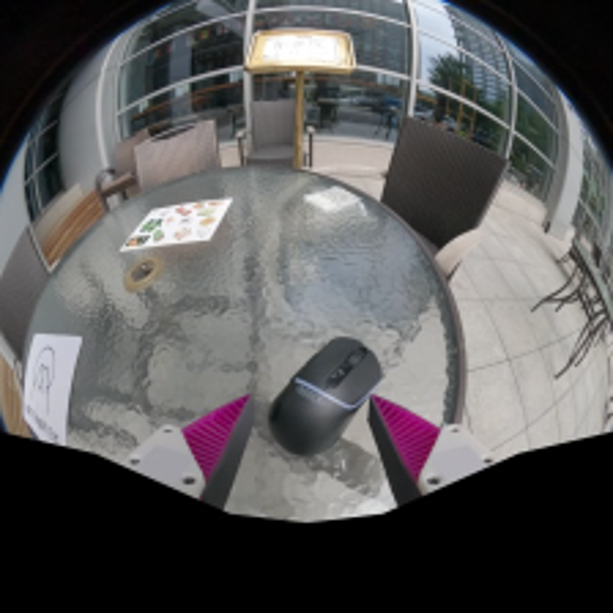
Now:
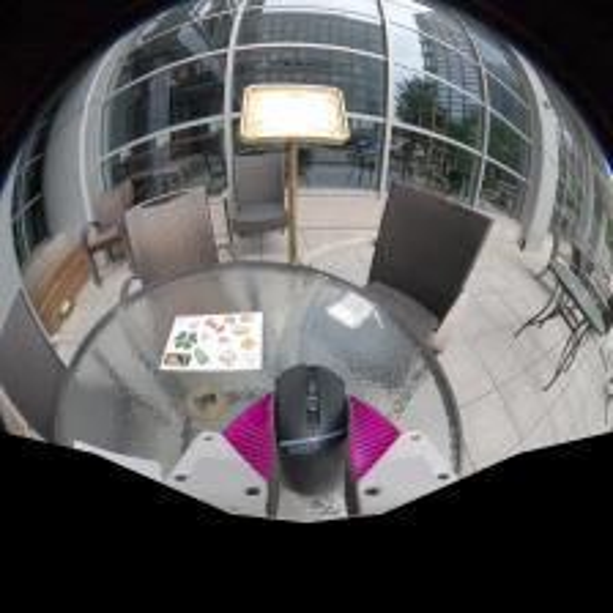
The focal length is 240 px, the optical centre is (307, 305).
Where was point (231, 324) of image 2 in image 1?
[198, 208]
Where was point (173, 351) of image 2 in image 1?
[136, 235]
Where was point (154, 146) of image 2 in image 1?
[173, 96]
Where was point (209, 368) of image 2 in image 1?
[160, 243]
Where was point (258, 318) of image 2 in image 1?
[226, 203]
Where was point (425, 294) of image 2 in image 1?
[437, 231]
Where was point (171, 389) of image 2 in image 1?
[120, 266]
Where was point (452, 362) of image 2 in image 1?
[464, 321]
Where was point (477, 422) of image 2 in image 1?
[484, 392]
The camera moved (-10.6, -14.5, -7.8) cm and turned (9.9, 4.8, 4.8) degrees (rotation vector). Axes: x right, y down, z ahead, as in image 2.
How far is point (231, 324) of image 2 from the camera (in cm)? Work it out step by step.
Match in image 1: (198, 208)
Lens distortion: too large to triangulate
Depth ~ 51.4 cm
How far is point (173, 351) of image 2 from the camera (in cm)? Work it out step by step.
Match in image 1: (136, 235)
Lens distortion: too large to triangulate
Depth ~ 44.6 cm
